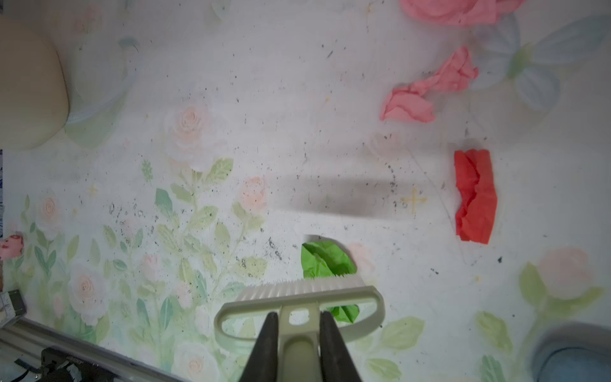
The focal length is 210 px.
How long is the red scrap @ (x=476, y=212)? Approx. 84 mm
